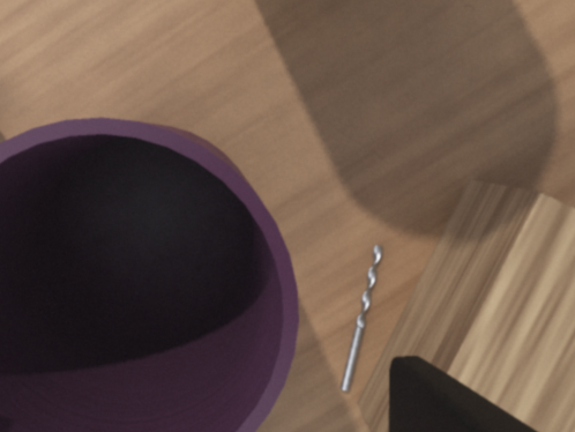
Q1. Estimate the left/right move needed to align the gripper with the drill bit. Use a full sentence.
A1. The left-right offset of the drill bit with respect to the end effector is 6.0 cm right.

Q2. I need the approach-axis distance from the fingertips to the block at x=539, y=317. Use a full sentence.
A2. Depth-wise, along the approach, the block at x=539, y=317 lies in front of the fingers by 6.1 cm.

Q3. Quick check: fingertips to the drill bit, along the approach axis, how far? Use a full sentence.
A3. Only counting the approach direction, the drill bit is forward of the fingertip plane by 11.3 cm.

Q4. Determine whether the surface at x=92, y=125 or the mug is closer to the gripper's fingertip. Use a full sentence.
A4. Between the surface at x=92, y=125 and the mug, the closer to the fingers is the surface at x=92, y=125.

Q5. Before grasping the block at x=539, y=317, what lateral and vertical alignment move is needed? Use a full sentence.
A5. In its own frame, the gripper should go toward the block at x=539, y=317 by 9.6 cm right and 0.1 cm up.

